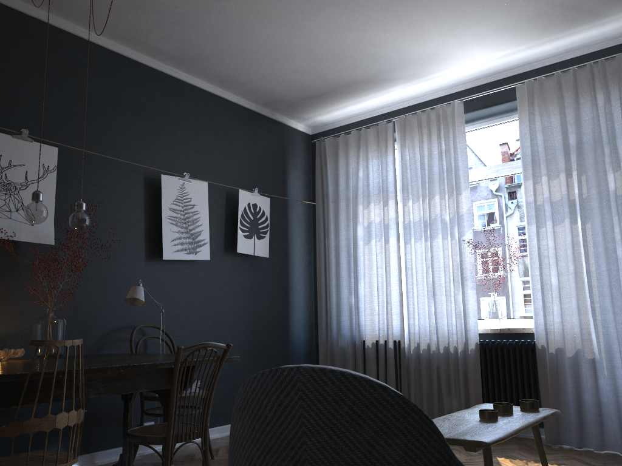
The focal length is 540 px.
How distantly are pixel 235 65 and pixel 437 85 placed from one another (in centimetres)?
180

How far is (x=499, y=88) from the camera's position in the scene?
4415mm

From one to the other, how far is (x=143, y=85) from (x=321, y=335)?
2.77m

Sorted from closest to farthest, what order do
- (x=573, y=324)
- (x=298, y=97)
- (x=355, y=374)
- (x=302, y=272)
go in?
(x=355, y=374) < (x=573, y=324) < (x=298, y=97) < (x=302, y=272)

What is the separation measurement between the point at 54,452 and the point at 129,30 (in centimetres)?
289

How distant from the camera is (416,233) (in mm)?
4710

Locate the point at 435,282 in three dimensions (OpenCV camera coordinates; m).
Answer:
(1.05, 0.35, 4.55)

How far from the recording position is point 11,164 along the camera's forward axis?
10.7ft

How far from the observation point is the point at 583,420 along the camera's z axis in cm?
377

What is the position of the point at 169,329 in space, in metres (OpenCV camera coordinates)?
(-1.09, 0.68, 4.15)

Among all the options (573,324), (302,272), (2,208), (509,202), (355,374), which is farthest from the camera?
(302,272)

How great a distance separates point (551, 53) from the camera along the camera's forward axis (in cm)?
430

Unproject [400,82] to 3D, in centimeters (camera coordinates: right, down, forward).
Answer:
(79, -141, 477)

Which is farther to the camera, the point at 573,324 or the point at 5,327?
the point at 573,324

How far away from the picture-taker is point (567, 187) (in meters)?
3.98

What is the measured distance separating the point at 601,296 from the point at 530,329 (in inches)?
24.0

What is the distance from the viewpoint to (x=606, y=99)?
12.7ft

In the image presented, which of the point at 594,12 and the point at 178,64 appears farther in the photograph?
the point at 178,64

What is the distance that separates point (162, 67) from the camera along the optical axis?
4357 millimetres

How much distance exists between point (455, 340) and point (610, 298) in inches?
47.0

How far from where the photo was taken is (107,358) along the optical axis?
2958 mm

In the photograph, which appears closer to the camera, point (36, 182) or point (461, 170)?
point (36, 182)

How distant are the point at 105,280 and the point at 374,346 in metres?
2.42
